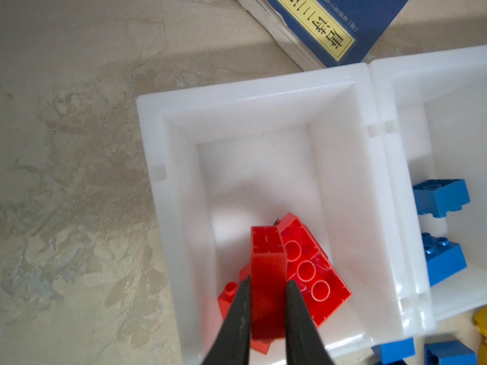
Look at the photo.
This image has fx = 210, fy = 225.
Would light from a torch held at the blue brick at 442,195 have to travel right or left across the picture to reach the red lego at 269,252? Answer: Left.
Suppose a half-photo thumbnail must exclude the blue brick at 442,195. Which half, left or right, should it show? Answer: Left.
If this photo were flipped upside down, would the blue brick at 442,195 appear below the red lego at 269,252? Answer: Yes.
